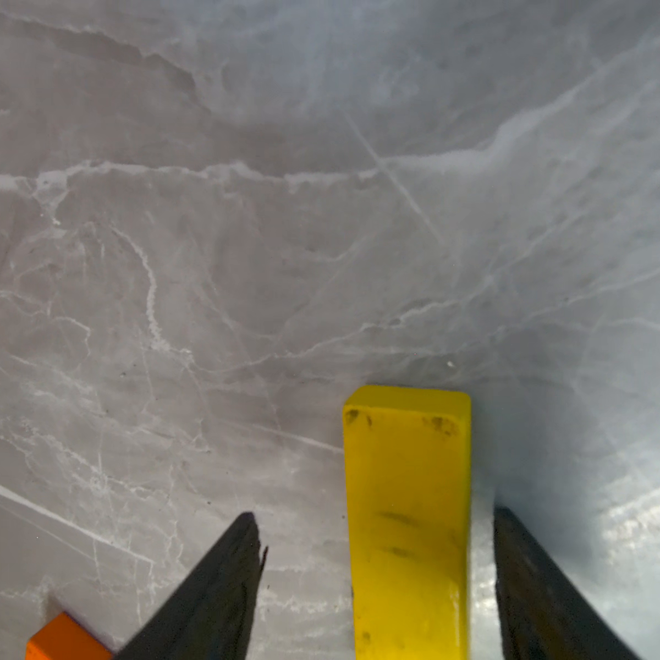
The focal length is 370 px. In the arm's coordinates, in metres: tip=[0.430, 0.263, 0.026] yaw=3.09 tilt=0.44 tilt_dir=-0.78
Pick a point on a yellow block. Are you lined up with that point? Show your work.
Yellow block: at (408, 513)
Where the gripper would land: (378, 533)
Error right in the image ~ 0.008 m
Error up in the image ~ 0.009 m
Image right, in the arm's axes = (cos(yaw), sin(yaw)) = (cos(3.09), sin(3.09)) = (-0.999, 0.052)
Image up, in the arm's axes = (-sin(yaw), cos(yaw)) = (-0.052, -0.999)
Move = error right * image right + error up * image up = 0.008 * (-0.999, 0.052) + 0.009 * (-0.052, -0.999) = (-0.008, -0.009) m
New position = tip + move = (0.430, 0.263) + (-0.008, -0.009) = (0.422, 0.254) m
Distance to move = sqrt((-0.008)**2 + (-0.009)**2) = 0.012 m
Lined up (within 0.02 m)? 0.012 < 0.02, so yes
